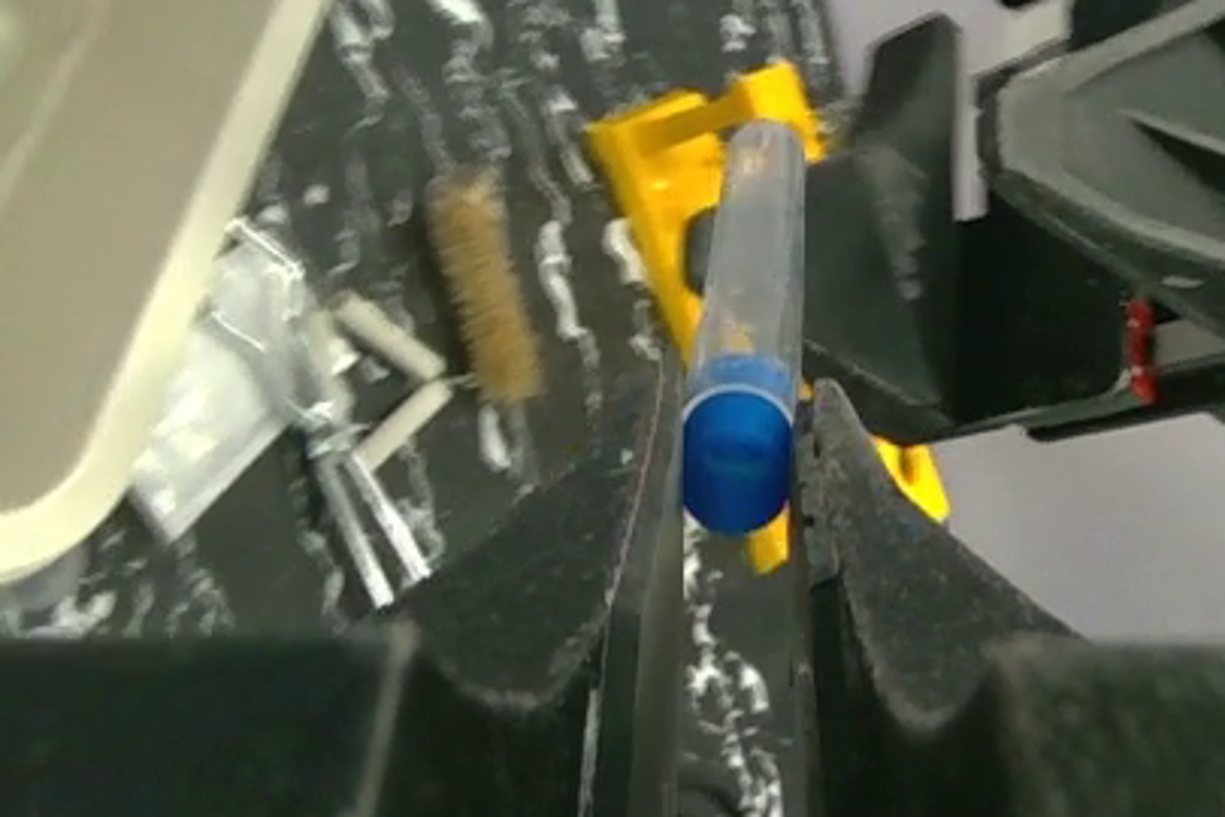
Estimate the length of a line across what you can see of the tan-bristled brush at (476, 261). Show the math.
Real size ≈ 9.4 cm
Edge pixels: (456, 174), (510, 404)
Size in pixels = √((510 - 456)² + (404 - 174)²) = 236 px
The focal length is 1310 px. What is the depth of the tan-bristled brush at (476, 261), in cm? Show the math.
Distance = focal length · real size / size in pixels = 1310 · 9.4 / 236 = 52.2 cm
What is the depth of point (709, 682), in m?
0.603
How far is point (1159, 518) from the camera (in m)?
0.763
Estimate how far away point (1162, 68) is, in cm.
21.5
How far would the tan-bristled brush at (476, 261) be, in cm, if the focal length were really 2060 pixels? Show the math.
Distance = focal length · real size / size in pixels = 2060 · 9.4 / 236 = 82.1 cm
